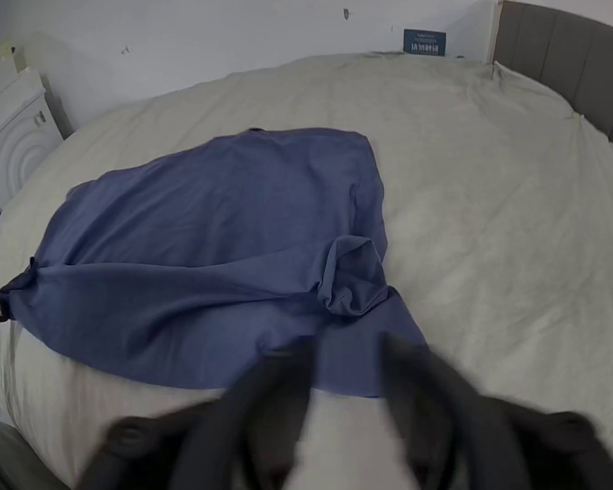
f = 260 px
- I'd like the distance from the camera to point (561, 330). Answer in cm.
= 14.3
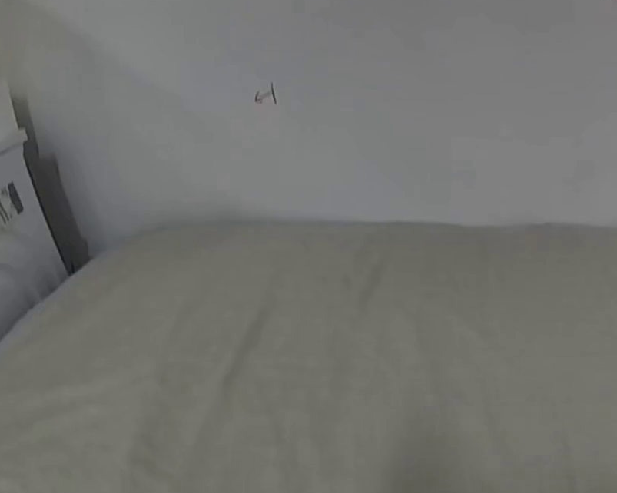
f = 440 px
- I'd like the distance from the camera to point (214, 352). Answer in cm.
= 53.6
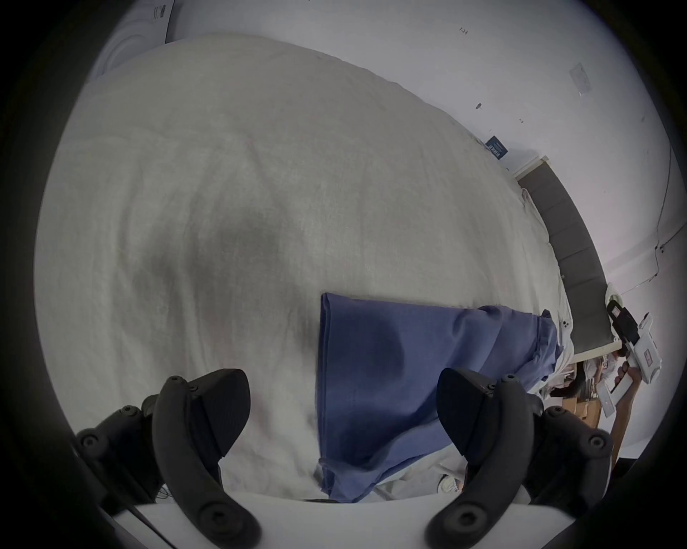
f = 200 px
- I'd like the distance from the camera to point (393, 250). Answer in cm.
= 19.4
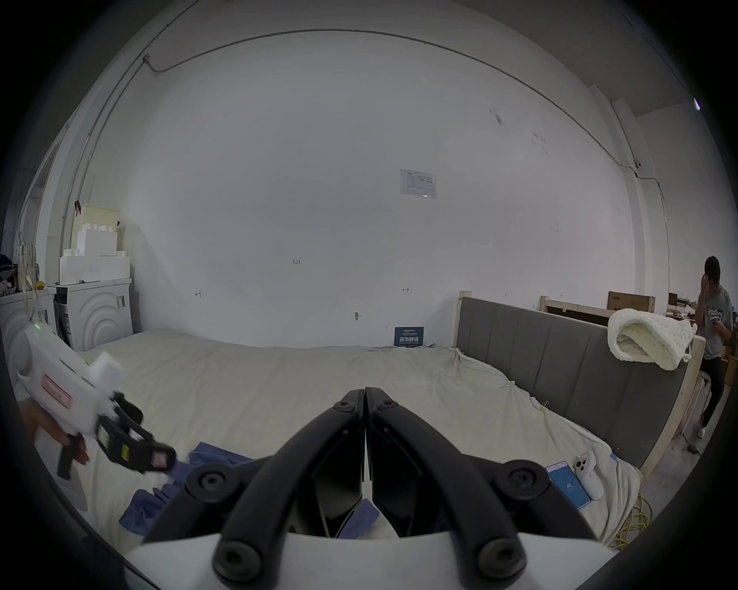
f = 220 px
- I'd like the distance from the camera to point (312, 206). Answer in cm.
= 111.6
